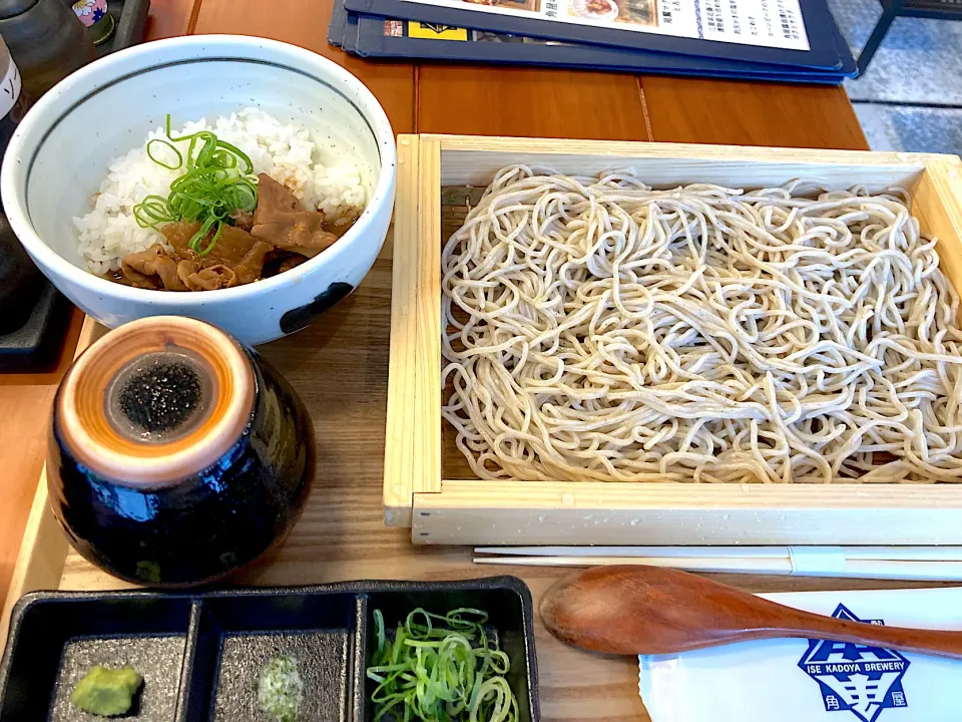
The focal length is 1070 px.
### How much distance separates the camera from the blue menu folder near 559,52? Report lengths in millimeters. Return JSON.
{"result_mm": 560}

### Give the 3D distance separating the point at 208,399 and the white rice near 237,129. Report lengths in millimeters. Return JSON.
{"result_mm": 136}

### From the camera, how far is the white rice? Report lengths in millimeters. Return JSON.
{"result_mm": 424}

